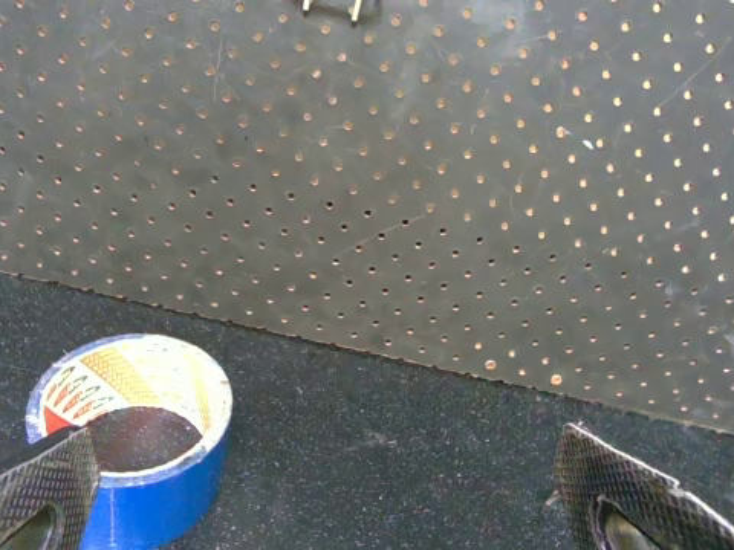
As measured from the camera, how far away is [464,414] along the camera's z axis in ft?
1.17

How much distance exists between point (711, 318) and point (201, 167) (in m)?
0.38

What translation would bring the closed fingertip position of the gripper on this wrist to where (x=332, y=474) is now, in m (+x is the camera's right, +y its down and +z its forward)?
(-0.014, 0.086, 0.190)

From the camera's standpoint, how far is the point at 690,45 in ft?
1.00

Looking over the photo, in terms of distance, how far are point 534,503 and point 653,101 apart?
255mm

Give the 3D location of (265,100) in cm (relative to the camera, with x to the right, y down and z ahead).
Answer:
(-6.4, -10.9, 30.9)

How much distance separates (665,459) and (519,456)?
0.12m

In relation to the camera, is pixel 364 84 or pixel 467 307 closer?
pixel 364 84

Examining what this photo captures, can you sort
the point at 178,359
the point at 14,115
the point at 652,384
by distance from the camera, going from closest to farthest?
1. the point at 178,359
2. the point at 14,115
3. the point at 652,384

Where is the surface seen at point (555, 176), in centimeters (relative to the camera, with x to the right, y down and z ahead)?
(12.1, -6.4, 33.1)

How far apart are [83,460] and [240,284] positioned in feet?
0.92

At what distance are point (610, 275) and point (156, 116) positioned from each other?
0.33m

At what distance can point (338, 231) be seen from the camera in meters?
0.34

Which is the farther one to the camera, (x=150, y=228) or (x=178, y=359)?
(x=150, y=228)

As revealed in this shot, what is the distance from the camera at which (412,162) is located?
12.83 inches

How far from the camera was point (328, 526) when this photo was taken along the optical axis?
0.26m

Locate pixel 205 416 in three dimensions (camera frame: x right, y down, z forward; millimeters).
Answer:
(-89, 78, 267)

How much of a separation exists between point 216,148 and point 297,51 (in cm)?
8.0

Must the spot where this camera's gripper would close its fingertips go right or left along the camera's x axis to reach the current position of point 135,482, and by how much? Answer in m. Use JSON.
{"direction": "left", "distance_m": 0.086}

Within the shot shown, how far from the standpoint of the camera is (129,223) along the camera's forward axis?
0.34 meters

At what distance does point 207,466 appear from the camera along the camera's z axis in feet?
0.73

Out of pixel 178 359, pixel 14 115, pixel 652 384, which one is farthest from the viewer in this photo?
pixel 652 384

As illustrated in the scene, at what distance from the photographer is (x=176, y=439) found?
275 millimetres

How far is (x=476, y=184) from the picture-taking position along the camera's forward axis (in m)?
0.33

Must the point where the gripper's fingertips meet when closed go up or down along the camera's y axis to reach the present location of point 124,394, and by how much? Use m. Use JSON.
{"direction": "down", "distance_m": 0.038}

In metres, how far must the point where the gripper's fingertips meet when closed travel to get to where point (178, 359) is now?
0.19

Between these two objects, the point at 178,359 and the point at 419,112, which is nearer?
the point at 178,359
